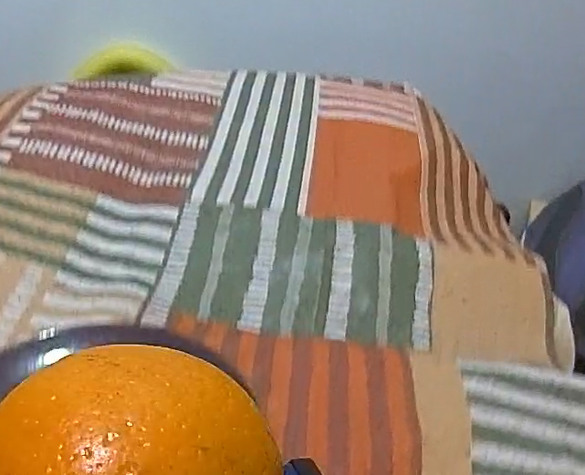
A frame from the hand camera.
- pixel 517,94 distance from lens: 1354 millimeters
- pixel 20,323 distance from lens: 365 millimeters
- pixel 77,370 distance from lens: 92 millimeters
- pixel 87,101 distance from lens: 578 millimeters
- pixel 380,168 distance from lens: 562 millimeters
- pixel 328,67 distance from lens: 1322 millimeters
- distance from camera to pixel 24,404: 87 millimeters
